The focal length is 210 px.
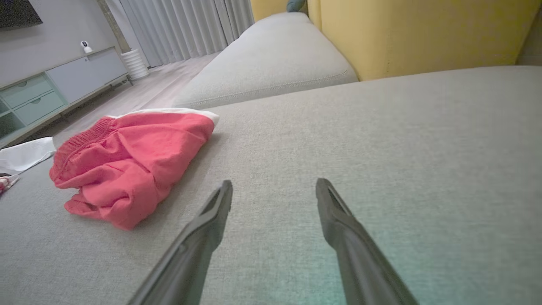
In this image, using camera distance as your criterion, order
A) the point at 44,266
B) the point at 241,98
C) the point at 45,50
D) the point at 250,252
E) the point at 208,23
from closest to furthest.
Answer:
the point at 250,252 → the point at 44,266 → the point at 241,98 → the point at 45,50 → the point at 208,23

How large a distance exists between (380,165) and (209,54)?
13.033 ft

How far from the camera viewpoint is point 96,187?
0.611ft

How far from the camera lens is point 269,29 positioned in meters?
1.250

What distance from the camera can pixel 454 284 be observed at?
0.112m

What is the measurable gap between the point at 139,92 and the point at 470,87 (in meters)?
2.857

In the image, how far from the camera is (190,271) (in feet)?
0.210

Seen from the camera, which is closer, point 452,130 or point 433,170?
point 433,170

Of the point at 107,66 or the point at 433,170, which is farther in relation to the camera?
the point at 107,66

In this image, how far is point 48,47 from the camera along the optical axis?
205.8 cm

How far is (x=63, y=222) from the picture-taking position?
219 millimetres

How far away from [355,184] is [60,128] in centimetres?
274.8

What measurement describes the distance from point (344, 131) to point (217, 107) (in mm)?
257

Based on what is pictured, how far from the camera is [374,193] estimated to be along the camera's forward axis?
6.40 inches

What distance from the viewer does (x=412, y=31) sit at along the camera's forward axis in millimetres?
403

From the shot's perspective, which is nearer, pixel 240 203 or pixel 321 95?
pixel 240 203

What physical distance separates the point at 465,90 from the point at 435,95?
4.0 centimetres

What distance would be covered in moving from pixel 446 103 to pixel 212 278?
0.306m

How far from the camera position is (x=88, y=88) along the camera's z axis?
2.143m

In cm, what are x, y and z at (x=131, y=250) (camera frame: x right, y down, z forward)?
(-11.7, 6.8, 17.2)

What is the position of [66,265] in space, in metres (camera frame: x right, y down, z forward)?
(-0.181, 0.085, 0.176)

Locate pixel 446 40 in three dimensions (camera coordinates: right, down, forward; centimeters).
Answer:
(35.1, -25.8, 39.9)

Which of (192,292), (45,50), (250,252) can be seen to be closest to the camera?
(192,292)
